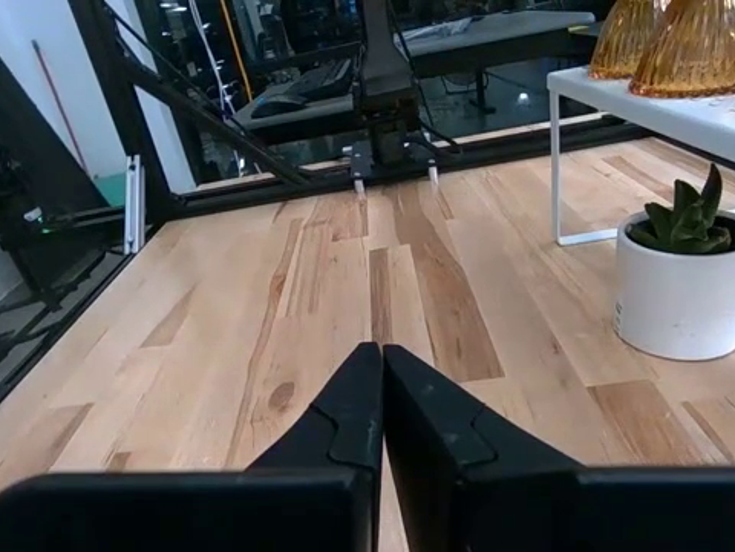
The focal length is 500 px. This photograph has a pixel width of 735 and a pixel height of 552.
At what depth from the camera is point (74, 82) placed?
3.199m

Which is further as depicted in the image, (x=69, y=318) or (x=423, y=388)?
(x=69, y=318)

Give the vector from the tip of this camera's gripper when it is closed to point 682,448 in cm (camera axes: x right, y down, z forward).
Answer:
(16.4, 7.3, 16.2)

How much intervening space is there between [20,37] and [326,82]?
2.996m

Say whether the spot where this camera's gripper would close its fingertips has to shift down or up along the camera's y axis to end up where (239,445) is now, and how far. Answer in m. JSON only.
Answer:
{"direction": "down", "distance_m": 0.092}

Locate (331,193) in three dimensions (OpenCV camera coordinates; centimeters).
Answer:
(-5.5, -12.2, 73.6)

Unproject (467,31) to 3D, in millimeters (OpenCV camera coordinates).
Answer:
(218, -537, 1101)

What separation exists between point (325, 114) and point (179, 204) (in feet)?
1.403

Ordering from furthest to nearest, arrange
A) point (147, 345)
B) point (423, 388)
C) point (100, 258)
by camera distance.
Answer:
point (100, 258) → point (147, 345) → point (423, 388)

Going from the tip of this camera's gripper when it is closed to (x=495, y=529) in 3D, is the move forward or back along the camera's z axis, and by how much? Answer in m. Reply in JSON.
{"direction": "back", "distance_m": 0.060}

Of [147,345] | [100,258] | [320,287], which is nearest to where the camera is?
[147,345]

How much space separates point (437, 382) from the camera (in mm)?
84

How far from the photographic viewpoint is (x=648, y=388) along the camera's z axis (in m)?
0.313

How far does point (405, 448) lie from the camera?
0.081 metres

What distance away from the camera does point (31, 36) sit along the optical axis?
3040 mm

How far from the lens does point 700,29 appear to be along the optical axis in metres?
0.273

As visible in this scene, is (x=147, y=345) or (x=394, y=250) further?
(x=394, y=250)

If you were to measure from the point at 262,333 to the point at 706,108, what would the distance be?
0.343 m

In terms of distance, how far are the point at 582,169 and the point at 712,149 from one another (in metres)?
0.445

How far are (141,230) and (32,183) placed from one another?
0.256m

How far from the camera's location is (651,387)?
0.312 m

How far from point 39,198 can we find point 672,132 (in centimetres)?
87.8

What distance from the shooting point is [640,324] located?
0.333 meters

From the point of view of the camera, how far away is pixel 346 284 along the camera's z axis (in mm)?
488

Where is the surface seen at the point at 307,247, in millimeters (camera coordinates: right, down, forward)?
(-72, -33, 583)

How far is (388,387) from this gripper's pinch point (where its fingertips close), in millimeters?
22
